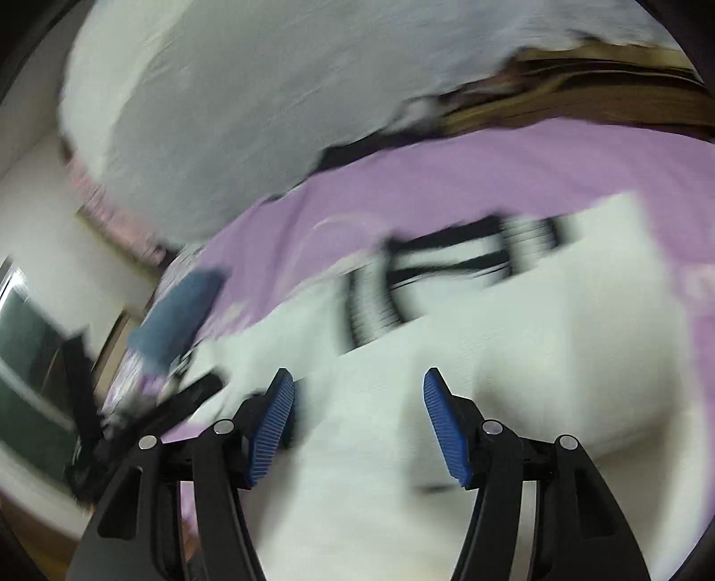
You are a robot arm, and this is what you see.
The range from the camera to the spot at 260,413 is 8.7 cm.
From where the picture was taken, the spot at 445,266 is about 23.3 cm away.
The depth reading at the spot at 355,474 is 16.2 cm.
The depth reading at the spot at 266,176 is 61.1 cm.
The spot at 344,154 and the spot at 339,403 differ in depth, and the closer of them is the spot at 339,403.
